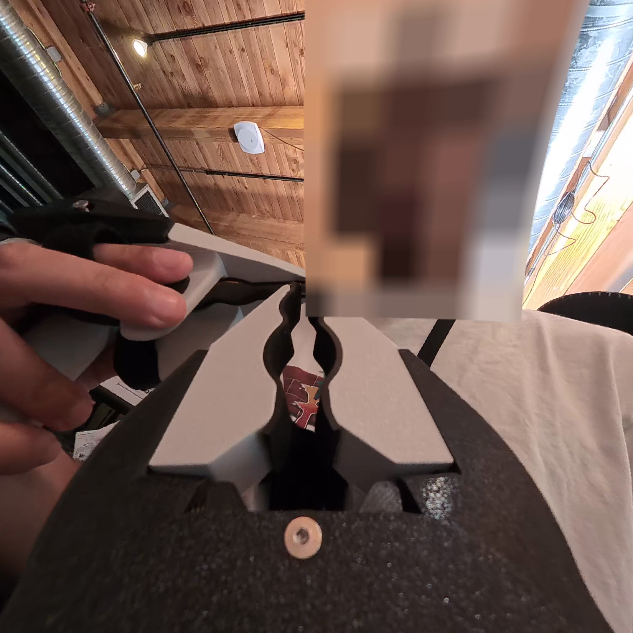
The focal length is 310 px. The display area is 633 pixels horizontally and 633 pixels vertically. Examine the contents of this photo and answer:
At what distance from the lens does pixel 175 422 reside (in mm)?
72

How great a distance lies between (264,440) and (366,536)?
0.029m

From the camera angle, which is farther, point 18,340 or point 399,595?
point 18,340

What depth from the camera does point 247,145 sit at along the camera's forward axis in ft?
8.703

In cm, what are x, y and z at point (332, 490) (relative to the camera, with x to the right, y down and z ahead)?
(1.1, 13.3, 23.2)

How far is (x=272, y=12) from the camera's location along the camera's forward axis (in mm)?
2239

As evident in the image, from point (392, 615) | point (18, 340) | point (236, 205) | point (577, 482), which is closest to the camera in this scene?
point (392, 615)

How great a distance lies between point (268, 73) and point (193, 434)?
10.617 feet

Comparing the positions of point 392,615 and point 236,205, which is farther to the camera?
point 236,205

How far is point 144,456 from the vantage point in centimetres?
6.4

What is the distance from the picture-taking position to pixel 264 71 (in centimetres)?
257.4

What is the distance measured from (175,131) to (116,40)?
0.959 metres

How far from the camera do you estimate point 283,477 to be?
0.787 feet

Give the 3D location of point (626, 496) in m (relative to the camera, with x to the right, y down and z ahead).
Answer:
(0.198, 0.116, 0.202)

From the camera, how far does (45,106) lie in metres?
2.705

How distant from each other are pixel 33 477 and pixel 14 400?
0.489ft

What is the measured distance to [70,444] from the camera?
0.568 metres

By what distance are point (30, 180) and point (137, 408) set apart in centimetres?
637.8

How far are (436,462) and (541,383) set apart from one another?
24.3cm

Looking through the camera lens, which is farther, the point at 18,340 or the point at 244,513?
the point at 18,340

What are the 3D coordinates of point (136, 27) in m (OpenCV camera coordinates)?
(-1.586, -2.526, 2.710)

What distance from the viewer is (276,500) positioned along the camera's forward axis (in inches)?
9.19

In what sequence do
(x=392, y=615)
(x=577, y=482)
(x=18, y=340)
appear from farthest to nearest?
1. (x=577, y=482)
2. (x=18, y=340)
3. (x=392, y=615)
